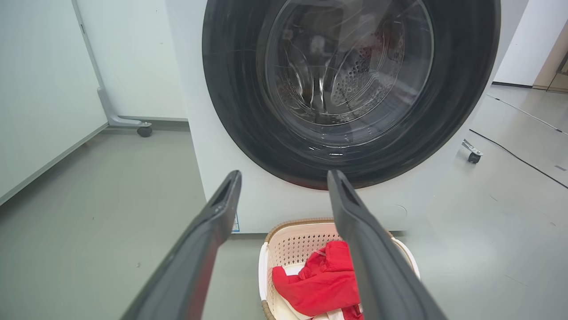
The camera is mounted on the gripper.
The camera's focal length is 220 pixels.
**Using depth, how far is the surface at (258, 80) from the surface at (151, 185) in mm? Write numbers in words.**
Six hundred thirty-one millimetres

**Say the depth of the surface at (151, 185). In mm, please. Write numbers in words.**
Seven hundred eighty-six millimetres

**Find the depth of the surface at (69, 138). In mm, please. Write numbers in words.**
Eight hundred forty-one millimetres

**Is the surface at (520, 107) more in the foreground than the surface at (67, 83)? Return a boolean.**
False

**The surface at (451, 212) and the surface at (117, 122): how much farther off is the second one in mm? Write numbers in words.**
Two hundred eighty millimetres

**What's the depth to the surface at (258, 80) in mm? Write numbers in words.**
Three hundred ninety-two millimetres

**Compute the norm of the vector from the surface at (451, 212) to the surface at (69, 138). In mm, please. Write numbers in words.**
One thousand five hundred fifty-four millimetres

